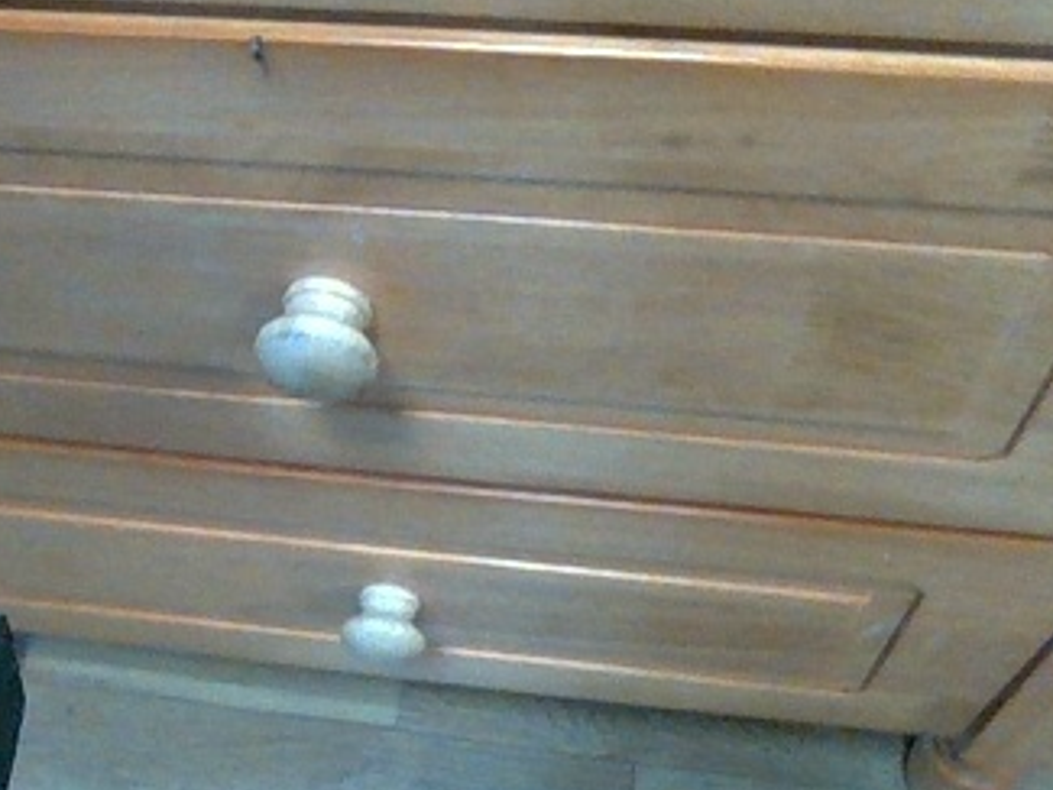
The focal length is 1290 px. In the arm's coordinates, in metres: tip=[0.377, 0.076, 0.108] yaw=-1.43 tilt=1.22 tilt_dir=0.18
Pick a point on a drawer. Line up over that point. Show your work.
Drawer: pixel (578, 597)
Going straight down, the gripper lands: below the picture
Offset right in the picture: about 0.014 m
Offset up in the picture: about 0.139 m
Picture right, in the arm's axes = (cos(yaw), sin(yaw)) = (cos(-1.43), sin(-1.43)) = (0.140, -0.990)
Picture up, in the arm's axes = (-sin(yaw), cos(yaw)) = (0.990, 0.140)
Move = offset right * picture right + offset up * picture up = 0.014 * (0.140, -0.990) + 0.139 * (0.990, 0.140) = (0.140, 0.006) m
Goal = tip + move = (0.377, 0.076) + (0.140, 0.006) = (0.517, 0.082) m
Length of the move = sqrt(0.140^2 + 0.006^2) = 0.140 m
Lined up before the move (within 0.02 m)? 0.140 >= 0.02, so no
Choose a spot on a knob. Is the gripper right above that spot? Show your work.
Knob: pixel (319, 354)
Going straight down, the gripper lands: below the picture
Offset right in the picture: about -0.038 m
Offset up in the picture: about 0.116 m
Picture right, in the arm's axes = (cos(yaw), sin(yaw)) = (cos(-1.43), sin(-1.43)) = (0.140, -0.990)
Picture up, in the arm's axes = (-sin(yaw), cos(yaw)) = (0.990, 0.140)
Move = offset right * picture right + offset up * picture up = -0.038 * (0.140, -0.990) + 0.116 * (0.990, 0.140) = (0.110, 0.054) m
Goal = tip + move = (0.377, 0.076) + (0.110, 0.054) = (0.487, 0.130) m
Length of the move = sqrt(0.110^2 + 0.054^2) = 0.123 m
Lined up (within 0.02 m)? 0.123 >= 0.02, so no
